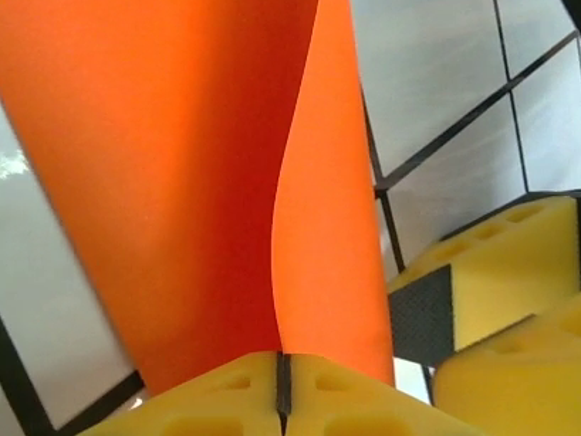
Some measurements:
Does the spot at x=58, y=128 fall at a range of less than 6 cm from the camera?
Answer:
No.
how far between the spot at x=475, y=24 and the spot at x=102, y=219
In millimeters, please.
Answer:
157
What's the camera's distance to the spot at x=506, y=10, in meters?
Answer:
0.22
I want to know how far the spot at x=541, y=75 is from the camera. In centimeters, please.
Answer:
25
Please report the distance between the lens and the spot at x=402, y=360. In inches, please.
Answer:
6
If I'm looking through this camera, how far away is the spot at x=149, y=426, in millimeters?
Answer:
70
